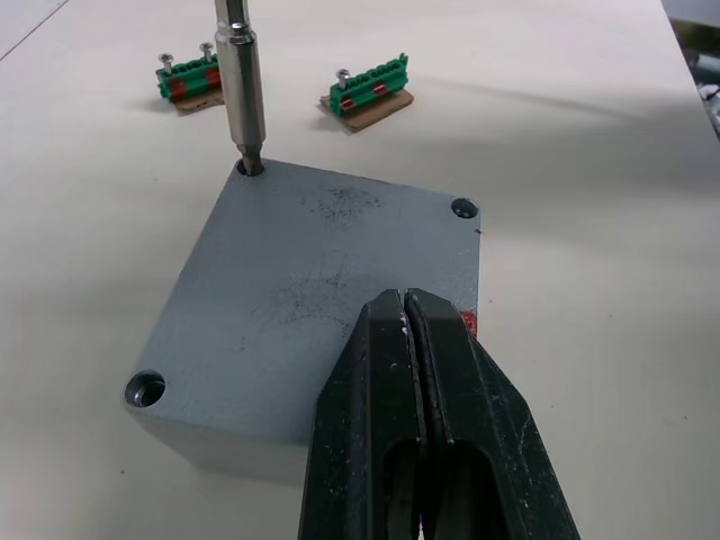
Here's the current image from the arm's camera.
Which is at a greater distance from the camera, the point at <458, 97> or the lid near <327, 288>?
point at <458, 97>
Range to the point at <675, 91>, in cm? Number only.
27.9
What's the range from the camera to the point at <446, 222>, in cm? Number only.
11.5
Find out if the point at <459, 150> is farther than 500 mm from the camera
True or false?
False.
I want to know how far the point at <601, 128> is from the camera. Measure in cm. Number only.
24.6
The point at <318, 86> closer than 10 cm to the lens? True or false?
False.
